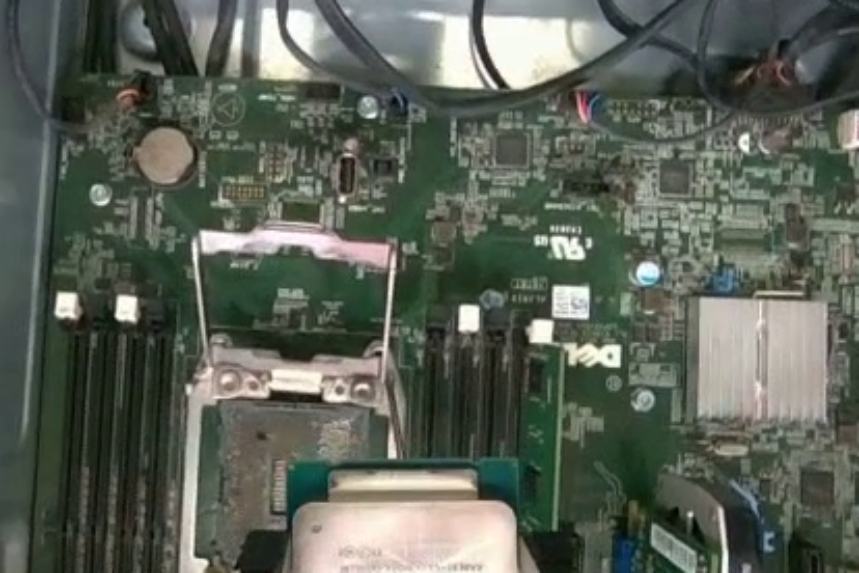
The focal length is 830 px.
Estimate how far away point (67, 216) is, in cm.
29.5
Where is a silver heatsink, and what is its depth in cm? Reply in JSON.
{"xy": [762, 360], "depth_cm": 27.6}
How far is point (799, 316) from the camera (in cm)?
27.7
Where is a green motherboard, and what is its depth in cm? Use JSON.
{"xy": [573, 183], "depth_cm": 28.6}
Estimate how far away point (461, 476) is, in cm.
17.0
